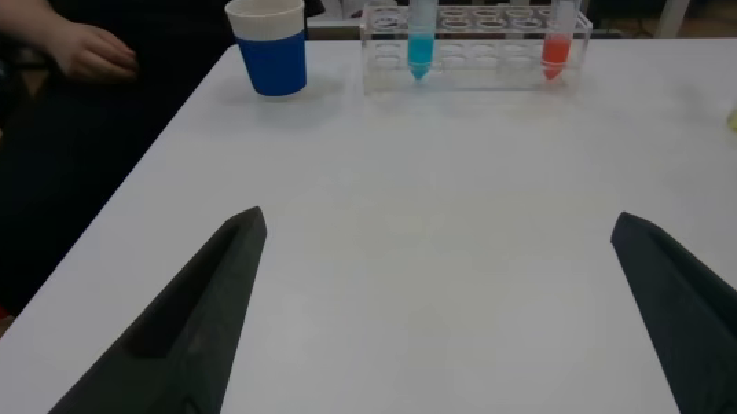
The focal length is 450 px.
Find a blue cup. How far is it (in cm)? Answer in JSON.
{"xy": [263, 32], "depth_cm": 42.7}
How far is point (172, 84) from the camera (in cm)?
78.2
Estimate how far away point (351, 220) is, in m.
0.345
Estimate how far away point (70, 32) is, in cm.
71.3
